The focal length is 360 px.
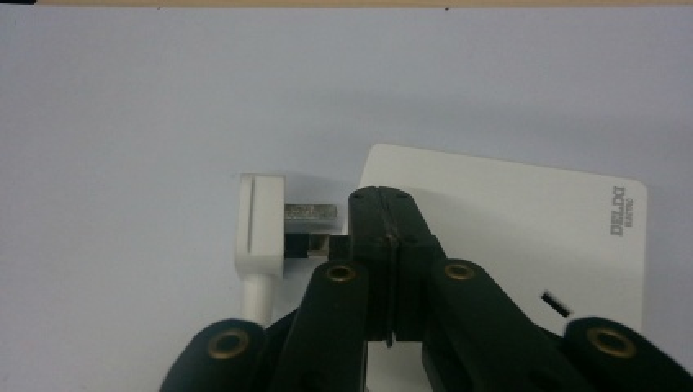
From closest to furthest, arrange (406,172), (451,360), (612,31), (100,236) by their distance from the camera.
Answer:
(451,360) → (406,172) → (612,31) → (100,236)

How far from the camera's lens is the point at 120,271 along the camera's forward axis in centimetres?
16.9

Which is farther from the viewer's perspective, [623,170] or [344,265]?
[623,170]

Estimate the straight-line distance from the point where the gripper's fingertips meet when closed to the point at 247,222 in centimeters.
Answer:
4.2

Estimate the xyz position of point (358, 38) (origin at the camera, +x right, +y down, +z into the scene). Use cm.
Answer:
(0.7, -8.2, 18.5)

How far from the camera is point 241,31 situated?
8.41 inches

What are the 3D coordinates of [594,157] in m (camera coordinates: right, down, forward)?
(0.091, -0.014, 0.129)

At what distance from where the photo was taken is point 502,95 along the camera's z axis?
0.489 ft

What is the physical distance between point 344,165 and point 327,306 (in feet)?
0.327

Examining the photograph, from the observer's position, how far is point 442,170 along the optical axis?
0.118 m

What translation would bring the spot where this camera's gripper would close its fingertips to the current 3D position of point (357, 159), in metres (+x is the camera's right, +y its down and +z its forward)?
(-0.004, -0.023, 0.045)

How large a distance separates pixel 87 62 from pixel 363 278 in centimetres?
27.8

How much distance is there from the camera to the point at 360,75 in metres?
0.175

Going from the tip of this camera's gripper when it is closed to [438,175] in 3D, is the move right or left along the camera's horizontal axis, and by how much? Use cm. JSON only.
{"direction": "right", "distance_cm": 2.2}

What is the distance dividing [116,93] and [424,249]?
233 mm

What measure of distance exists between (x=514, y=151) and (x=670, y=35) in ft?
0.248

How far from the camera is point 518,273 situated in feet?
0.325

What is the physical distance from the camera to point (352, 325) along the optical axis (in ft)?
0.194

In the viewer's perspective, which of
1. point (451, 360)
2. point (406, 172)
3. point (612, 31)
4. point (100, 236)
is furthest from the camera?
point (100, 236)

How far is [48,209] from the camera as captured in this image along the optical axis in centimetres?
20.0

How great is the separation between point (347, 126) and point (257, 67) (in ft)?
0.233

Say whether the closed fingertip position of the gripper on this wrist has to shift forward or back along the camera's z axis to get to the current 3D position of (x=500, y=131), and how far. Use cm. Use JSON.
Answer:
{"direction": "forward", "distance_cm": 3.1}

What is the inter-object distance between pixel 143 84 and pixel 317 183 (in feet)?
0.478

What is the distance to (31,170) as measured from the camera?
21.8 cm

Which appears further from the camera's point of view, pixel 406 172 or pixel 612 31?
pixel 612 31

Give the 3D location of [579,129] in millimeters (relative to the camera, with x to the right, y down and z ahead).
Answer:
(89, -25, 134)

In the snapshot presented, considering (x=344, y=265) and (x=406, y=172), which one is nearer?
(x=344, y=265)
